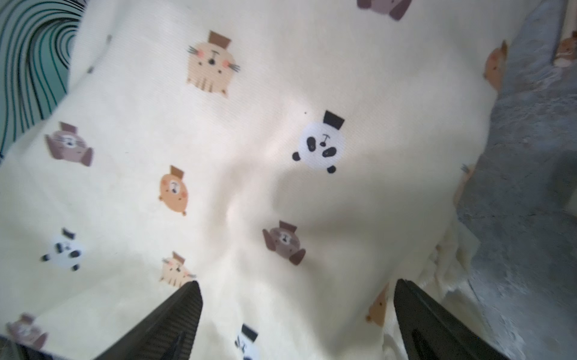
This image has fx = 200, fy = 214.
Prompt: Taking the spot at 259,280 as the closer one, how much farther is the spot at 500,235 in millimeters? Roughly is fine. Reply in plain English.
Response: 25 millimetres more distance.

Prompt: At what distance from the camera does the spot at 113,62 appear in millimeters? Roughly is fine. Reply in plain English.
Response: It's roughly 126 millimetres from the lens.

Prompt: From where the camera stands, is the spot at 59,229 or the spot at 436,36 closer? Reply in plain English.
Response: It looks like the spot at 436,36 is nearer.

